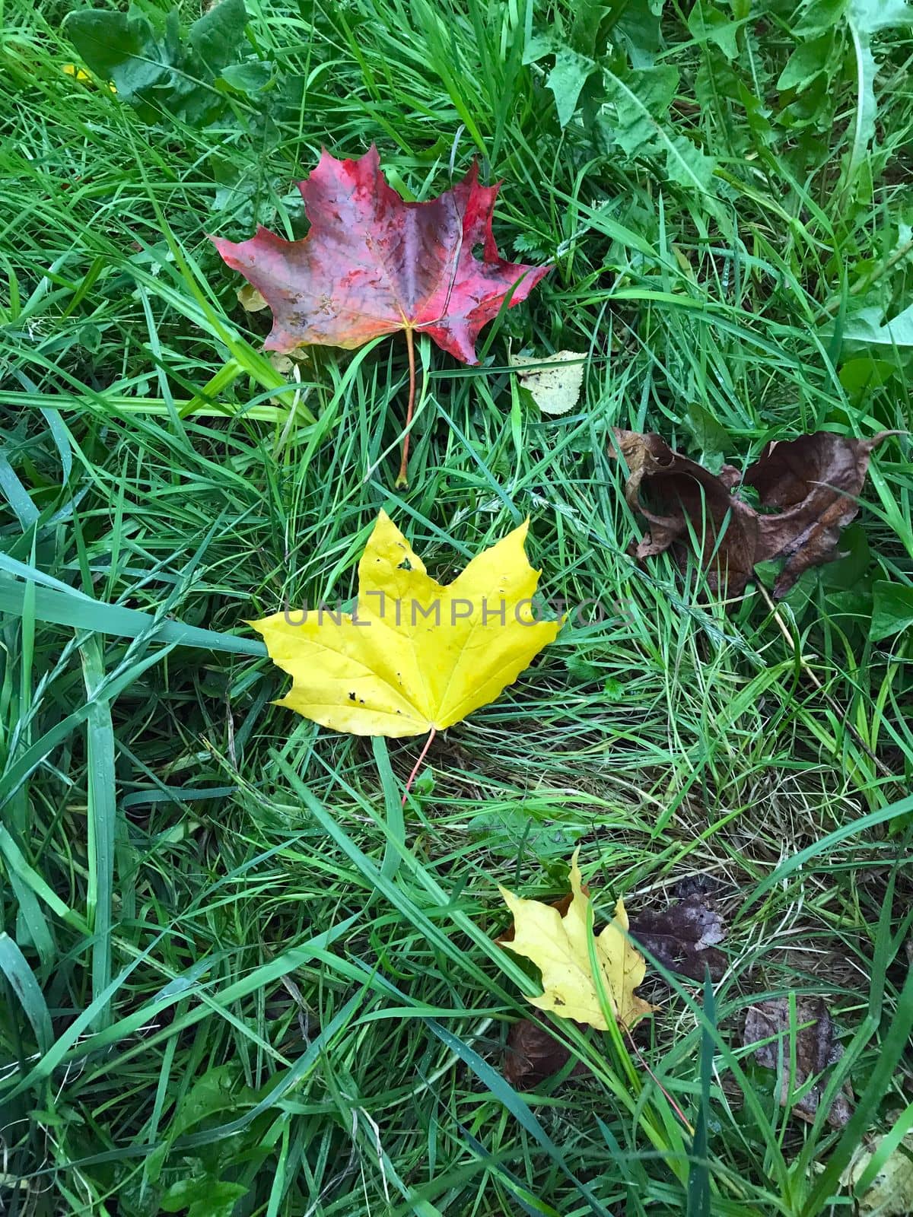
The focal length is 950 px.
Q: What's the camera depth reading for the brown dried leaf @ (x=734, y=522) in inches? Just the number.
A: 15.5
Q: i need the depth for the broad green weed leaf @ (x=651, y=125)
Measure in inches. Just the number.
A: 16.6
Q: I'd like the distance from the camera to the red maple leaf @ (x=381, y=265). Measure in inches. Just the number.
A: 15.8
